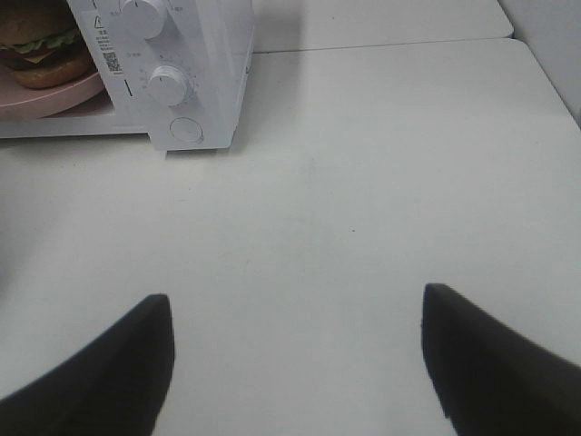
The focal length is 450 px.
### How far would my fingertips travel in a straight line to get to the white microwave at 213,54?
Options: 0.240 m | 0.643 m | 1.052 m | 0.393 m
0.393 m

